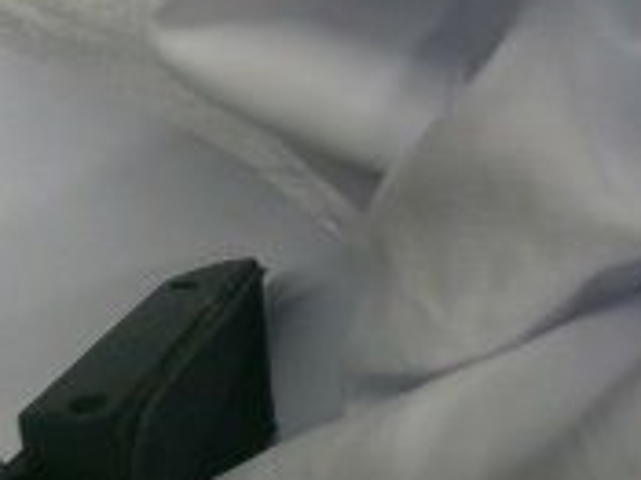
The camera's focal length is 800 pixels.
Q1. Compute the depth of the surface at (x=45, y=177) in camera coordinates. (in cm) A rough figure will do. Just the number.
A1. 11

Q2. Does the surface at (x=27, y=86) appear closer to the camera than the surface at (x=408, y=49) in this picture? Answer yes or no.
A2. No.

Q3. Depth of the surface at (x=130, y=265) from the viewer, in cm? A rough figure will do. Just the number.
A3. 10

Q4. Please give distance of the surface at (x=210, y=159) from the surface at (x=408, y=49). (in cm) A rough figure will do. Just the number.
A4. 3

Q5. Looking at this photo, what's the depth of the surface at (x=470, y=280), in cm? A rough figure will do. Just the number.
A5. 8

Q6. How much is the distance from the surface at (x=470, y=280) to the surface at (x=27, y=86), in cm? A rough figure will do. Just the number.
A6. 7

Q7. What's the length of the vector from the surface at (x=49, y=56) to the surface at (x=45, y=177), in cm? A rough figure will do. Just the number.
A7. 2

